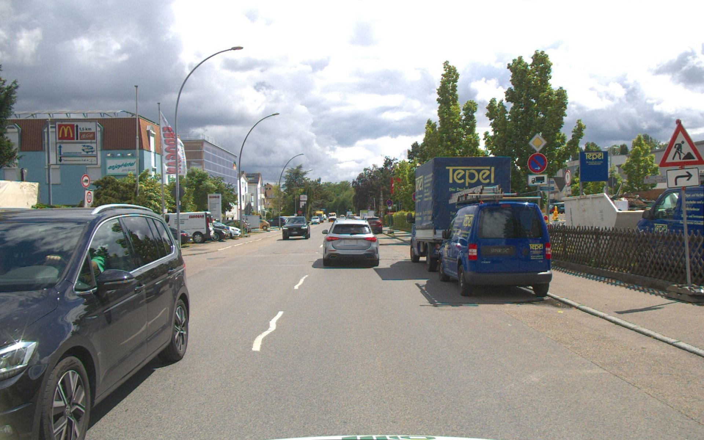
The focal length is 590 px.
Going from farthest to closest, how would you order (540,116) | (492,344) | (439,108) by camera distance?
(439,108) → (540,116) → (492,344)

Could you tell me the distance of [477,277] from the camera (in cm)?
1131

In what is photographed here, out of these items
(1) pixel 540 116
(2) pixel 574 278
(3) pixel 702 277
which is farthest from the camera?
(1) pixel 540 116

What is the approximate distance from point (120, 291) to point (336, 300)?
655 cm

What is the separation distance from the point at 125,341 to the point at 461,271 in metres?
8.40

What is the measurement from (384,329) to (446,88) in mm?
30207

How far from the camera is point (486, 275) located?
36.7ft

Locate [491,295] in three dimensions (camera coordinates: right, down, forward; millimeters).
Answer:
(2616, 1485, 11622)

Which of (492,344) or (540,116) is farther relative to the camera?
(540,116)

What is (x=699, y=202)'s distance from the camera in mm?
11956

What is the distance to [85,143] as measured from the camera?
18.7 metres

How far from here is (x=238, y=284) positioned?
14.0m

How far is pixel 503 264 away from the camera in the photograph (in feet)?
36.9

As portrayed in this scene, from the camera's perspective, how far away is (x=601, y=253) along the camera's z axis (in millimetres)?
16595

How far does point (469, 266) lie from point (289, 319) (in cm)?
415

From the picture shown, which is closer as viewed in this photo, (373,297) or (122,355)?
(122,355)

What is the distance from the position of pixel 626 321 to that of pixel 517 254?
9.31 ft

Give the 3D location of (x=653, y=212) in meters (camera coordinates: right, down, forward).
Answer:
(6.66, -0.09, 13.35)

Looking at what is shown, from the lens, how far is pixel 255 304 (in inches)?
425

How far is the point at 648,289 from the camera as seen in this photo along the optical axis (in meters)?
11.5

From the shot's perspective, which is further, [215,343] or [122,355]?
[215,343]

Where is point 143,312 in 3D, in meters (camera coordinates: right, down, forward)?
(-1.84, 0.78, 5.09)

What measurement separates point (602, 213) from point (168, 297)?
1364 centimetres
